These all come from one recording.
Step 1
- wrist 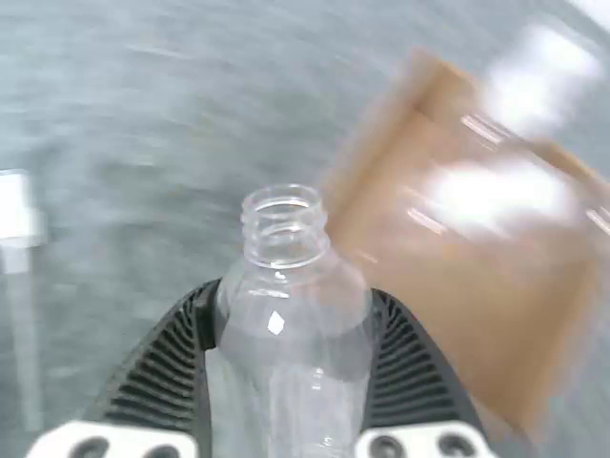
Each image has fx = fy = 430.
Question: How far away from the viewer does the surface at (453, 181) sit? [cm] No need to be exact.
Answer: 31

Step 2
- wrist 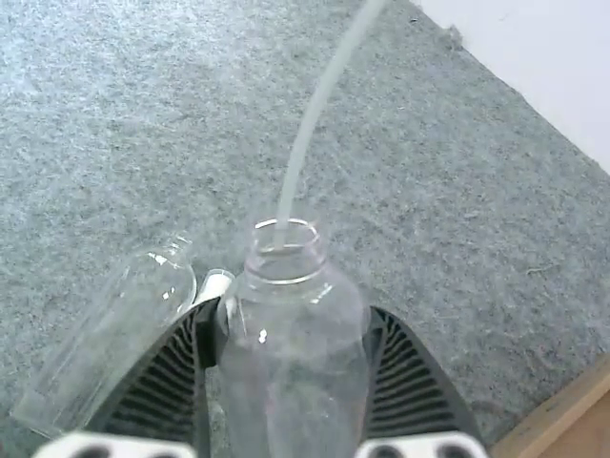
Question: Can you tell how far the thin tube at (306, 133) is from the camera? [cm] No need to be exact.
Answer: 33

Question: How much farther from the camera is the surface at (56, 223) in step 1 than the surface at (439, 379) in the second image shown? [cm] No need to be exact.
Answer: 16

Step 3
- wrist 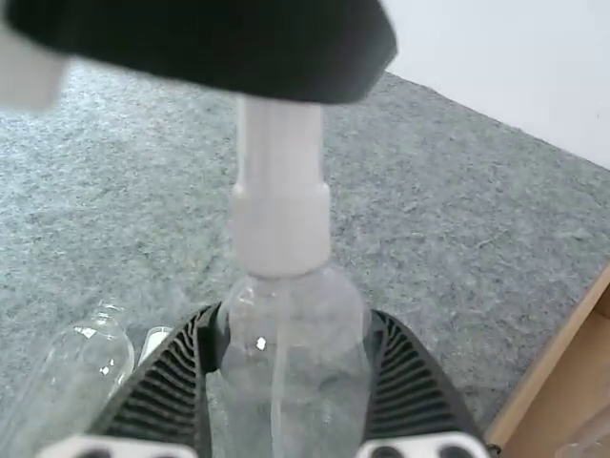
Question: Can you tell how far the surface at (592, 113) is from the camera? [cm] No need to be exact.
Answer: 37

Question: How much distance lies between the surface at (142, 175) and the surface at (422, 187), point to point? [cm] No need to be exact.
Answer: 22

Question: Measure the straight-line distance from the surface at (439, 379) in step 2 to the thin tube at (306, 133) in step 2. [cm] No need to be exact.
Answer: 26

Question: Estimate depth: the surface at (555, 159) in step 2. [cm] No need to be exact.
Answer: 38

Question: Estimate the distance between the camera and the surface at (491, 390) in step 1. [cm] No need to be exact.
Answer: 27

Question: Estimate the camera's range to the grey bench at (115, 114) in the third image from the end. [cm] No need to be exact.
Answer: 28

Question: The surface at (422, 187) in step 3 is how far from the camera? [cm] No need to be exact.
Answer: 34

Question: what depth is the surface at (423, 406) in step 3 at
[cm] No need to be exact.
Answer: 9

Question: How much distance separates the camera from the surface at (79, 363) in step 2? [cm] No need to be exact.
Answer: 21

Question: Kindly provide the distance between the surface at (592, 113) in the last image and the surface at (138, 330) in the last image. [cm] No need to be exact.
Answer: 40

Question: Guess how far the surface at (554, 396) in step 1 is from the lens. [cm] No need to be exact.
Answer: 28

